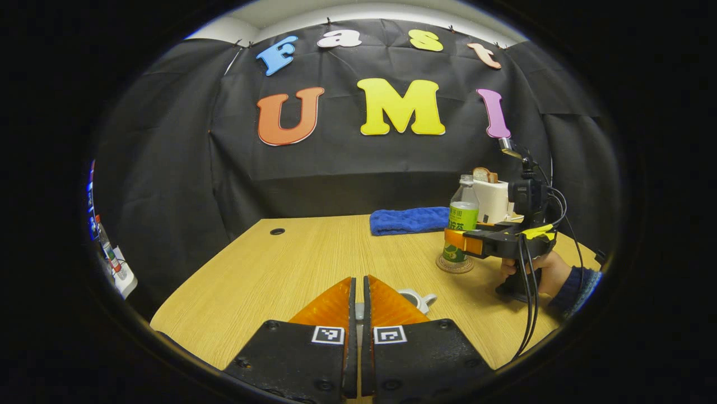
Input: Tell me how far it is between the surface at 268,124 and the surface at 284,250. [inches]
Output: About 23 in.
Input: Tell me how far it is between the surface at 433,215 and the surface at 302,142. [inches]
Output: About 22 in.
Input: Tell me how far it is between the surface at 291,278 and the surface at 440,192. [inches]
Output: About 24 in.
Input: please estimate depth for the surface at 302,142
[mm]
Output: About 631 mm.
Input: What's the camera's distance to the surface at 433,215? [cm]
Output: About 54 cm.
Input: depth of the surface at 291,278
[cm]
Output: About 32 cm.
